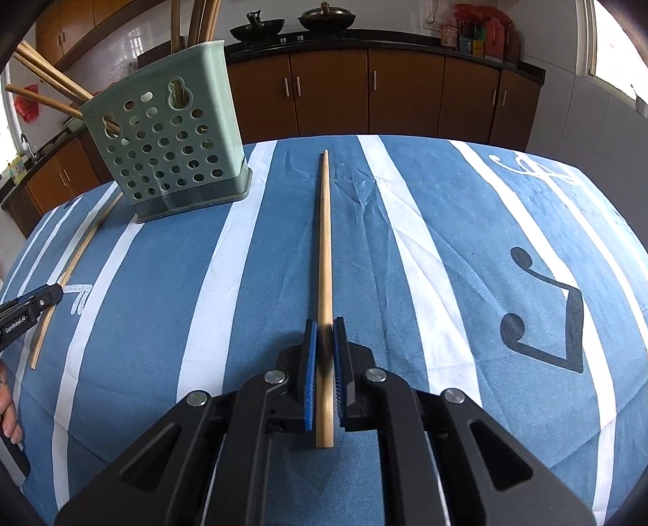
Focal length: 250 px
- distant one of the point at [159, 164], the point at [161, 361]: point at [159, 164]
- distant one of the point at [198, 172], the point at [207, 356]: point at [198, 172]
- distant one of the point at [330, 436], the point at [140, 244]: point at [140, 244]
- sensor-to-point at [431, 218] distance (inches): 7.2
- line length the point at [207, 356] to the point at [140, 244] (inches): 5.5
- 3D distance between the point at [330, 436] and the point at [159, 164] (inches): 9.0
